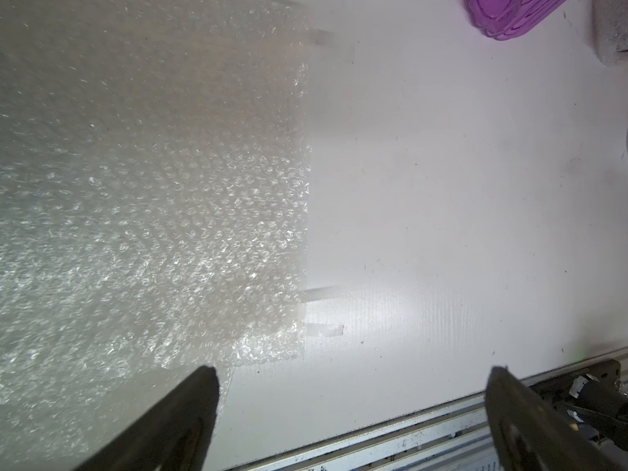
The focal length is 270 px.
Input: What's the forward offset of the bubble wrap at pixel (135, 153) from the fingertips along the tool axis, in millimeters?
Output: 162mm.
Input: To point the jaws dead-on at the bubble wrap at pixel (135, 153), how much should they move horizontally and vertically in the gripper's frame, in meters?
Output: Left: 0.178m, up: 0.037m.
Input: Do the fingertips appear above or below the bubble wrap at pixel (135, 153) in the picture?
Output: Below.
